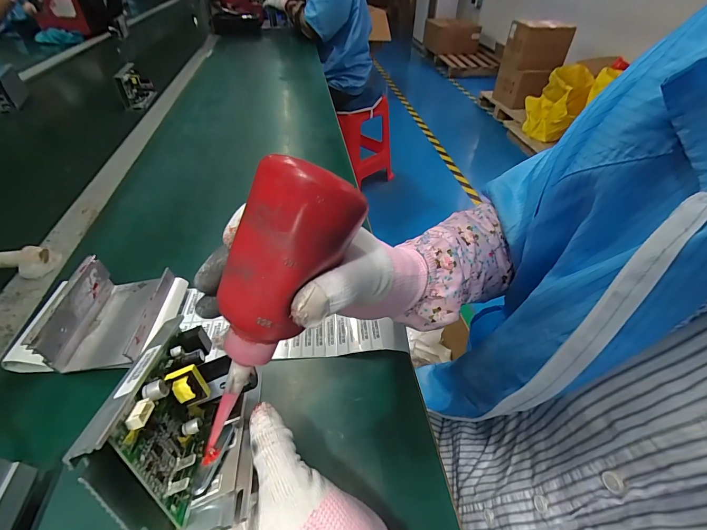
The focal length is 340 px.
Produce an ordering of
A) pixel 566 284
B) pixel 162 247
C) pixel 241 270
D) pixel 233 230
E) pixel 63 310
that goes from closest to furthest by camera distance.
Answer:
pixel 241 270, pixel 233 230, pixel 566 284, pixel 63 310, pixel 162 247

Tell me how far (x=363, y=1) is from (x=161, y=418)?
1.80 metres

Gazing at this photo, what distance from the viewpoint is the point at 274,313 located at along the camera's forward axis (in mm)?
174

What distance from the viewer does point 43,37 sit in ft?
4.59

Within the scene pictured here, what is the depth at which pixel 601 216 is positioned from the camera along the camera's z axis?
217mm

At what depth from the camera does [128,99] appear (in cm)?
88.4

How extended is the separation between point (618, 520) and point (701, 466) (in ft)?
0.22

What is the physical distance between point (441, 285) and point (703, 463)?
0.562 feet

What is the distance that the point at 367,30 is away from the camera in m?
1.68

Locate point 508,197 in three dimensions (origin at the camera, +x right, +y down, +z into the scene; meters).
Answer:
(0.157, -0.068, 0.348)

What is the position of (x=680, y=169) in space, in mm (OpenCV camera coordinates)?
(180, -53, 189)

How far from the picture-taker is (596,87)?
1.87 m

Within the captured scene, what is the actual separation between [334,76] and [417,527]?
1.78 meters

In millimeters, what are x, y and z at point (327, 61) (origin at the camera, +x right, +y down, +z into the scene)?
(-122, -949, 1596)

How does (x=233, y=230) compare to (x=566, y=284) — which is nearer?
(x=233, y=230)

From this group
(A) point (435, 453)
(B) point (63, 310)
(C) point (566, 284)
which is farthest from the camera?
(B) point (63, 310)

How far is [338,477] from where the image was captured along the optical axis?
0.27 meters

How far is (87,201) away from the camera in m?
0.54

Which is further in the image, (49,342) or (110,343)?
(110,343)

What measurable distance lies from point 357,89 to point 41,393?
1.78 m

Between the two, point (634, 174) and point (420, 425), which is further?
point (420, 425)

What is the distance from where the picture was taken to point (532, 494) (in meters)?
0.26

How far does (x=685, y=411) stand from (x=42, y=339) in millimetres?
452
